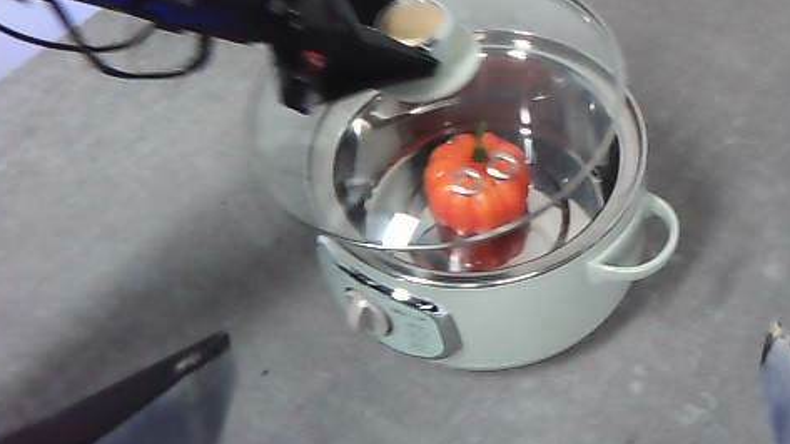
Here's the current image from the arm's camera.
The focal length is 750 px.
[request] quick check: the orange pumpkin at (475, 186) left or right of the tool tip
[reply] Easy: left.
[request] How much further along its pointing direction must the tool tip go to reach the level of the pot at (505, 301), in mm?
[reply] 300 mm in the pointing direction.
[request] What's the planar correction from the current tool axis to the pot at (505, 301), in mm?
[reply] Move the gripper 3 mm to the right and 152 mm down.
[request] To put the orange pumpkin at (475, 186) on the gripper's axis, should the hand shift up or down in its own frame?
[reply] Move the gripper down.
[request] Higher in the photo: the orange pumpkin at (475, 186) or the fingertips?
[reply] In the photo, the orange pumpkin at (475, 186) appears higher than the fingertips.
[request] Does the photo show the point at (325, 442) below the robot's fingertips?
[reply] Yes.
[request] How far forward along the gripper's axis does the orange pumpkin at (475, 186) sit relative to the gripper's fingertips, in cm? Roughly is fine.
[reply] Estimated 39 cm.
